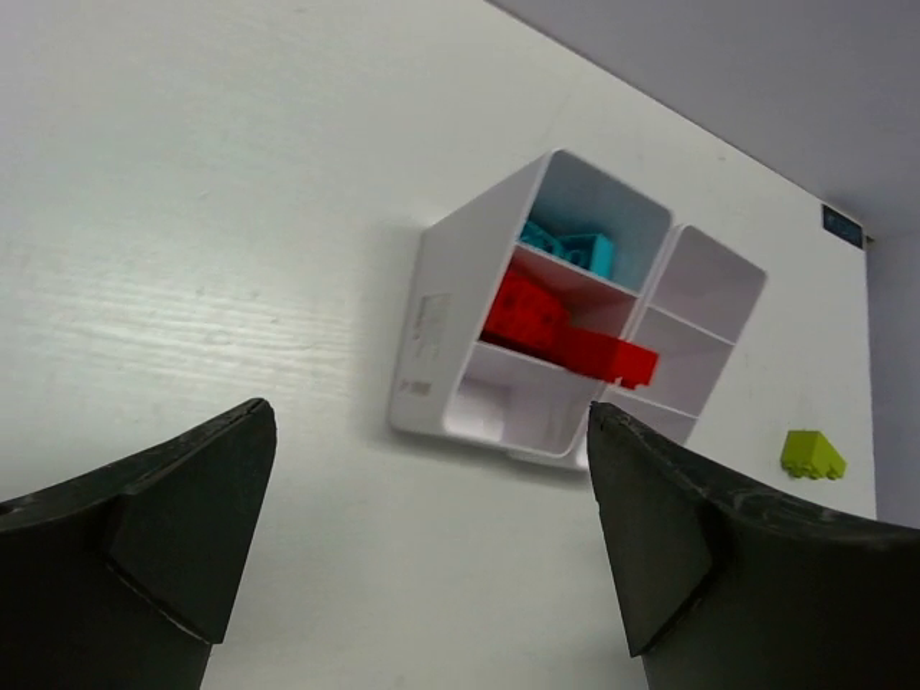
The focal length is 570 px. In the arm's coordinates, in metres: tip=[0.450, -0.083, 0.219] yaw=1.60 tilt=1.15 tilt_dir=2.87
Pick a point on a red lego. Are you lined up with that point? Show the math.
Red lego: at (595, 355)
Going straight down, the gripper lands at: (244, 433)
Offset right in the picture ≈ 0.151 m
Offset up in the picture ≈ 0.041 m
Picture right, in the arm's axes = (cos(yaw), sin(yaw)) = (cos(1.60), sin(1.60)) = (-0.029, 1.000)
Picture up, in the arm's axes = (-sin(yaw), cos(yaw)) = (-1.000, -0.029)
Move = offset right * picture right + offset up * picture up = 0.151 * (-0.029, 1.000) + 0.041 * (-1.000, -0.029) = (-0.045, 0.150) m
New position = tip + move = (0.450, -0.083) + (-0.045, 0.150) = (0.405, 0.067) m
Distance to move = sqrt((-0.045)^2 + 0.150^2) = 0.157 m
Lined up (within 0.02 m)? 0.157 >= 0.02, so no
